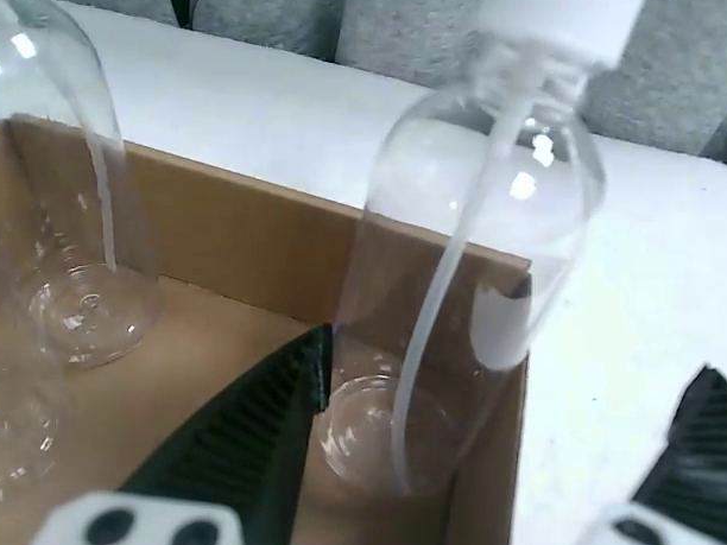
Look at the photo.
distance from camera to the spot at column 311, row 246 ... 170 millimeters
distance from camera to the spot at column 174, row 280 ... 197 millimeters
distance from camera to the spot at column 63, row 449 ... 150 millimeters
distance from camera to the spot at column 566, row 340 ... 198 millimeters
distance from camera to the spot at column 128, row 403 ... 165 millimeters
distance from camera to the spot at column 379, row 498 ... 154 millimeters
